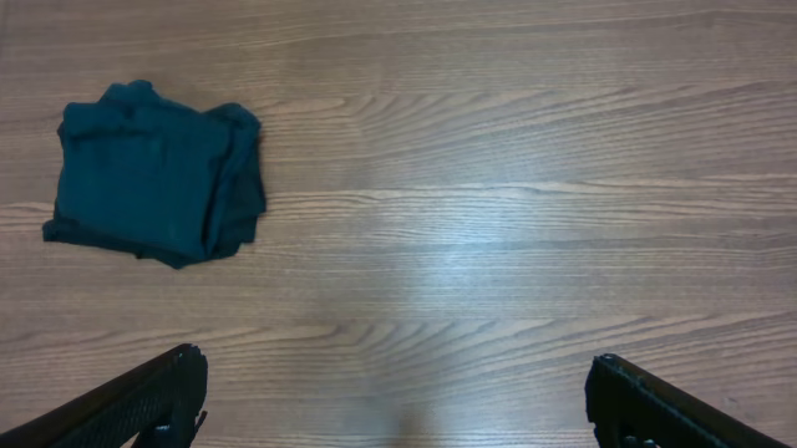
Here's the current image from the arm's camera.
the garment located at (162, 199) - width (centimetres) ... 22
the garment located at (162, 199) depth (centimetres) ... 42
